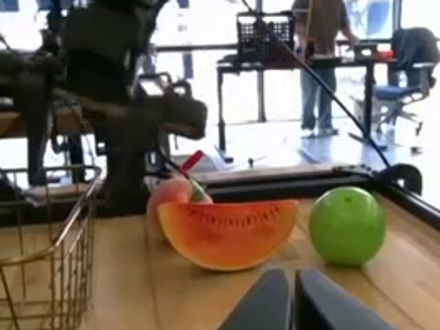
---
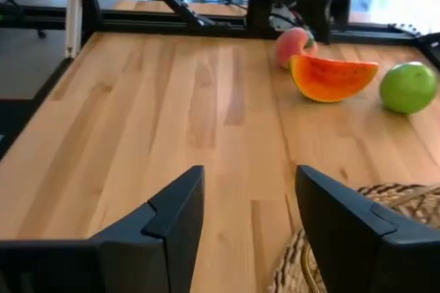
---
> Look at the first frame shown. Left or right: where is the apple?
right
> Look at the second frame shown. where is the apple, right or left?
right
